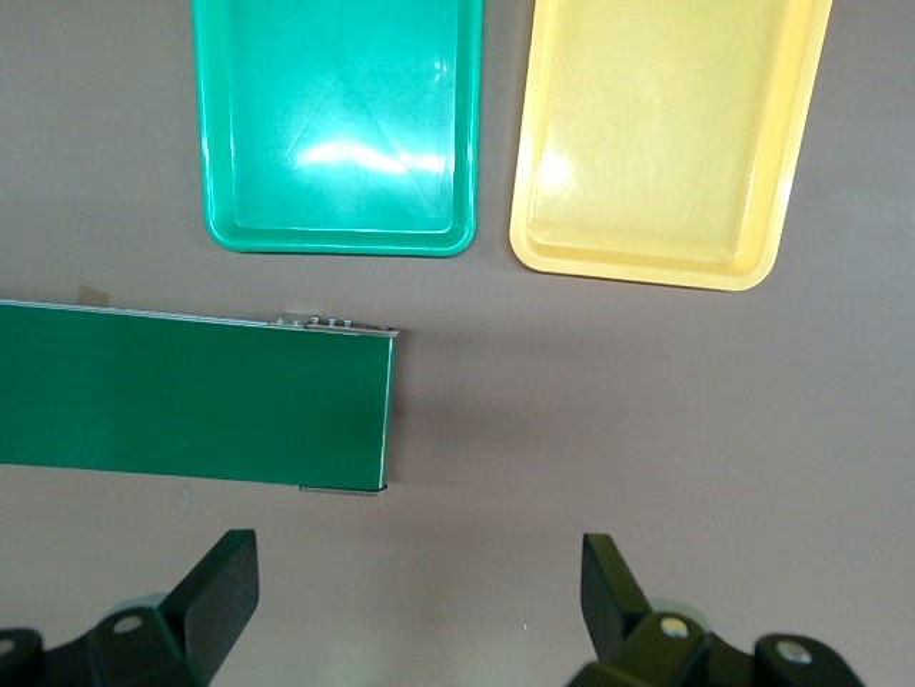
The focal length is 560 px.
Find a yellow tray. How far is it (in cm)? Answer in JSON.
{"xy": [658, 264], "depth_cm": 55.1}
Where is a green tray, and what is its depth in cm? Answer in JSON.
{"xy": [345, 236], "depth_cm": 53.6}
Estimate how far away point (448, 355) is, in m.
0.573
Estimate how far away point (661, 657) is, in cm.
9.6
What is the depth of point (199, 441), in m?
0.508
